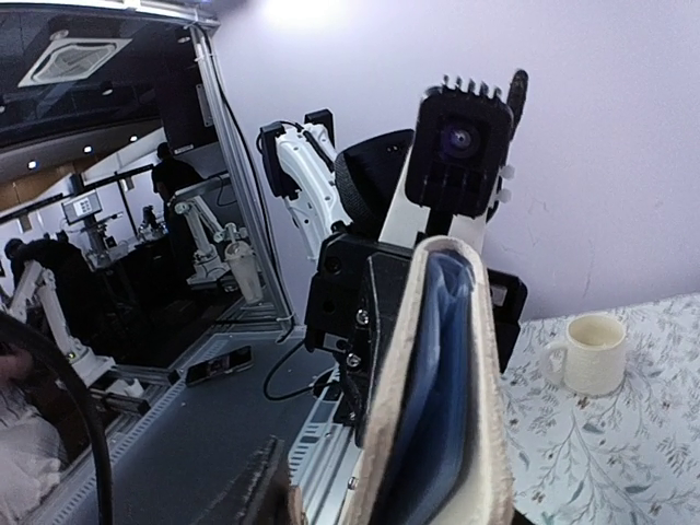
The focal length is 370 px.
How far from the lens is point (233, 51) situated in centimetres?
67.2

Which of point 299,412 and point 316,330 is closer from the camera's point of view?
point 316,330

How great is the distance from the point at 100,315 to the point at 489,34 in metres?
3.298

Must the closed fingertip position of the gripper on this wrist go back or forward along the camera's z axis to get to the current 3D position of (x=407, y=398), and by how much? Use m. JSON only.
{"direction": "back", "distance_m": 0.031}

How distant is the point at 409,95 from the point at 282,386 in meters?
0.581

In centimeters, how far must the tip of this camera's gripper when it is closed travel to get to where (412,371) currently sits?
4.3

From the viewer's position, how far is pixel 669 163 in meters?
0.510

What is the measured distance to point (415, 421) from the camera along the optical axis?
62mm

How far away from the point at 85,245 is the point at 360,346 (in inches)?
137.41

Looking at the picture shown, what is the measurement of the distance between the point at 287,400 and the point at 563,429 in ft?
1.480

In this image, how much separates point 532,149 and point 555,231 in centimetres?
16.2

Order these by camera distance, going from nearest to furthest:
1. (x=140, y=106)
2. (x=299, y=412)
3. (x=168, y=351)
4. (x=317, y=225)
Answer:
(x=317, y=225) < (x=299, y=412) < (x=168, y=351) < (x=140, y=106)

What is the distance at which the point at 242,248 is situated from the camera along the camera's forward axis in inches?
40.76

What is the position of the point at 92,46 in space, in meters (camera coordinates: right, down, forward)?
(-2.182, -1.801, 2.248)

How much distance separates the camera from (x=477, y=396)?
5.4 cm

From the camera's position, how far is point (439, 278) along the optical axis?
0.085 meters

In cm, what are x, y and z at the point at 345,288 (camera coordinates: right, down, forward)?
(-0.3, 1.3, 17.0)

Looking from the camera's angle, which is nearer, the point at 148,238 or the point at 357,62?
the point at 357,62

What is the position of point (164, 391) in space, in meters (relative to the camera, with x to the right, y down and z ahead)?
(-0.420, 0.293, 0.731)

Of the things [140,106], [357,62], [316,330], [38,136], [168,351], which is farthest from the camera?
[140,106]

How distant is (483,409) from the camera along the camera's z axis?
0.050m

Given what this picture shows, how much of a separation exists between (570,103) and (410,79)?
292mm

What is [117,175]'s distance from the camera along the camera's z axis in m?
3.377

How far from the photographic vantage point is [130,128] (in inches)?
169.98

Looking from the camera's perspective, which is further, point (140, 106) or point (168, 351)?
point (140, 106)

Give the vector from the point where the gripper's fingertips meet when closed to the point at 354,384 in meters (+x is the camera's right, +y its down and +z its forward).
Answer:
(0.000, -0.002, 0.053)

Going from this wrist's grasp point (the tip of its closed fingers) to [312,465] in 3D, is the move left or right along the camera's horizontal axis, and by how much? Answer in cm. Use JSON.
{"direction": "left", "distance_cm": 5.6}
